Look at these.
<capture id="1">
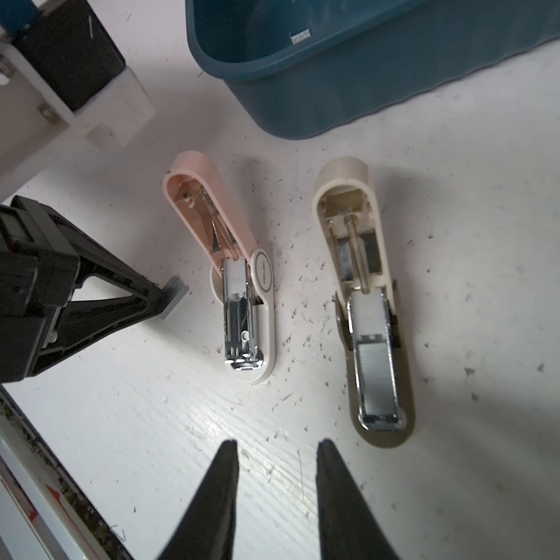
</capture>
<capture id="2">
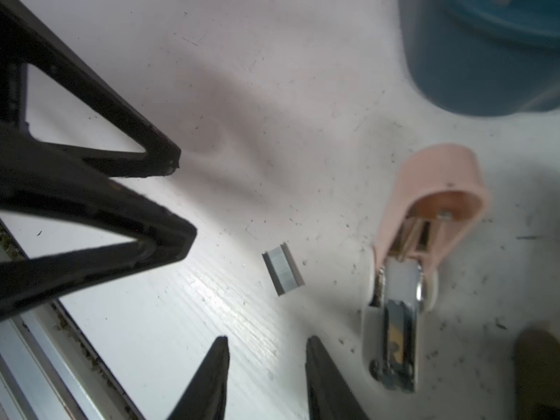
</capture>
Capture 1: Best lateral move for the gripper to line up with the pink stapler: left.
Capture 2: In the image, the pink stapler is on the right.
